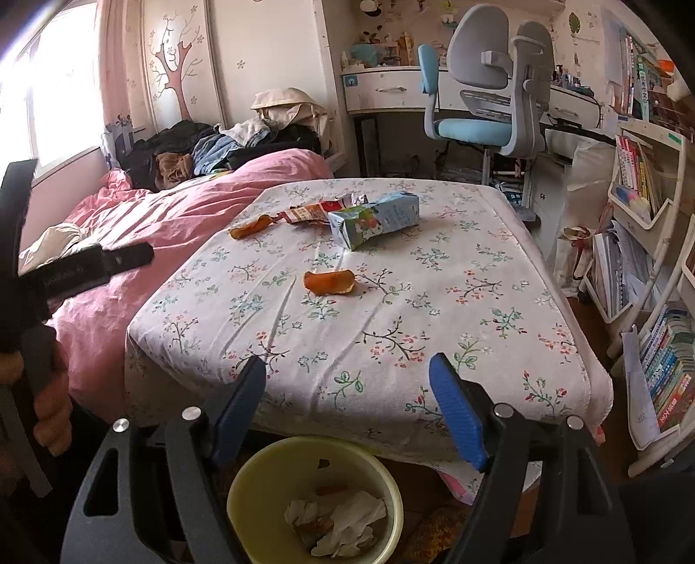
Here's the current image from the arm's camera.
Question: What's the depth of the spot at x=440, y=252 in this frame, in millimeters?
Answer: Approximately 301 mm.

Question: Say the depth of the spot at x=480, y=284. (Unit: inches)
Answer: It's 9.6 in away.

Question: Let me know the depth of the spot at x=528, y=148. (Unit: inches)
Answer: About 21.2 in.

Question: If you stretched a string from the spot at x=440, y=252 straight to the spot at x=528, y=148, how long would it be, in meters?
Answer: Roughly 0.581 m in a straight line.

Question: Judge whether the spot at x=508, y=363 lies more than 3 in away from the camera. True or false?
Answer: true

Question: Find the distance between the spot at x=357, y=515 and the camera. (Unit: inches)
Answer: Roughly 12.7 in from the viewpoint.

